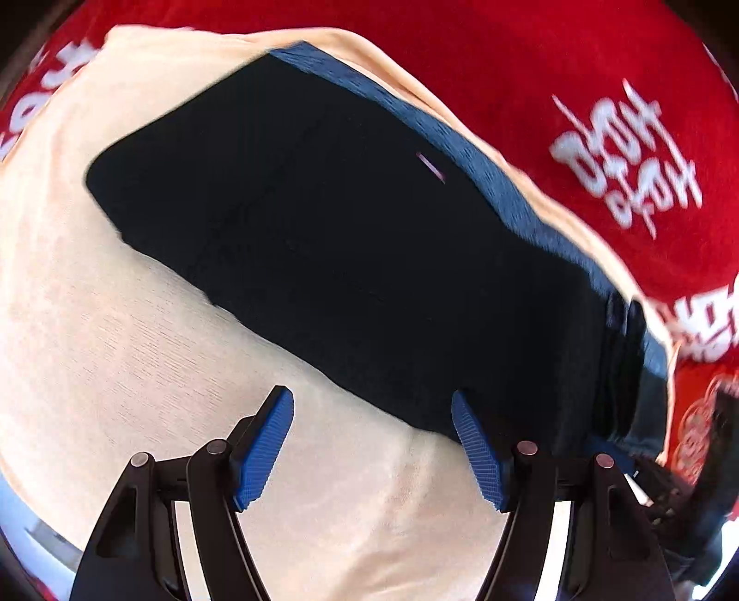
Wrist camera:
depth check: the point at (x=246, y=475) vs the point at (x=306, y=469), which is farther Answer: Of the point at (x=246, y=475) and the point at (x=306, y=469), the one farther from the camera is the point at (x=306, y=469).
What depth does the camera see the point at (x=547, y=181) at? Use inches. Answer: As far as I can tell, the point at (x=547, y=181) is 9 inches from the camera.
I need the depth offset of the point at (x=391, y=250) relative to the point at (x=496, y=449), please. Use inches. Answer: With the point at (x=496, y=449) set to zero depth, the point at (x=391, y=250) sits at 3 inches.
